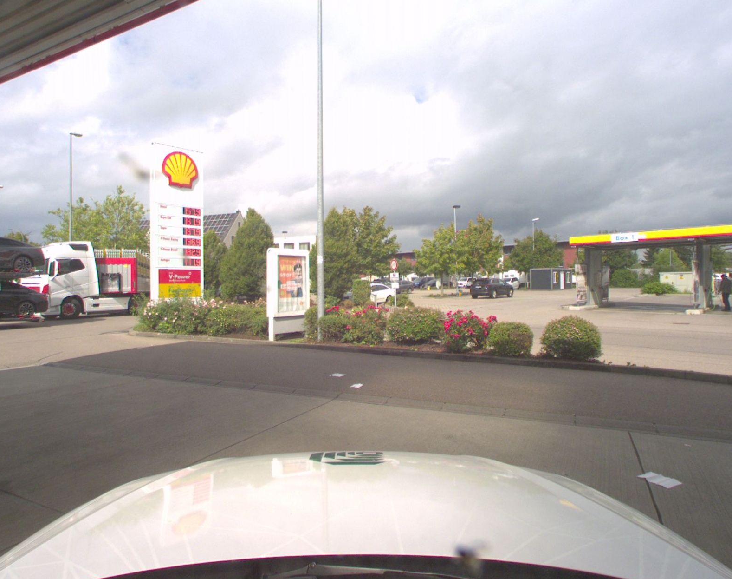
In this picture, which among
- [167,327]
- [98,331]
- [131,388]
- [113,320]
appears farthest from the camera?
[113,320]

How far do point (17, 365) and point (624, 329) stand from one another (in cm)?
1709

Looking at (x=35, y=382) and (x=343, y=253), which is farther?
(x=343, y=253)

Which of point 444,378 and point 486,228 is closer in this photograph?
point 444,378

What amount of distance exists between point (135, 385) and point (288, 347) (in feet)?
14.6

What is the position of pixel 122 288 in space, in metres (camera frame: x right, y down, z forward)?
(-13.19, -0.06, 23.51)

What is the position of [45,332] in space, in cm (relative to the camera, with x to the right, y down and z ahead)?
(-1239, 163, 1665)

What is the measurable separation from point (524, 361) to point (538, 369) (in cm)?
54

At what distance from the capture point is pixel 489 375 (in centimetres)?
761

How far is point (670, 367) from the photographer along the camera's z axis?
907 centimetres

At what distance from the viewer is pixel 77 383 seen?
24.3ft

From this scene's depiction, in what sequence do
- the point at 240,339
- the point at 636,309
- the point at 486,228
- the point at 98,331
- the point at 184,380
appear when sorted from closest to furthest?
1. the point at 184,380
2. the point at 240,339
3. the point at 98,331
4. the point at 636,309
5. the point at 486,228

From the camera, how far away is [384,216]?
31934 mm

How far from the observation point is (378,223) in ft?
103

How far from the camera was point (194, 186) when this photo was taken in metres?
17.7

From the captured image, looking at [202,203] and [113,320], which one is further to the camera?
[113,320]

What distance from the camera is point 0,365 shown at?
9.29 metres

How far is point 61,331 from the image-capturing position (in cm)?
1693

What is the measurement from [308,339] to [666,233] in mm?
17394

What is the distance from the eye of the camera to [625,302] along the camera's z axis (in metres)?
29.3

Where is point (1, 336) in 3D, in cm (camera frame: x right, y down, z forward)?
(-1296, 164, 1526)

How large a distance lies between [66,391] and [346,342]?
21.6 feet

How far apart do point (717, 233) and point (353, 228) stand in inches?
757
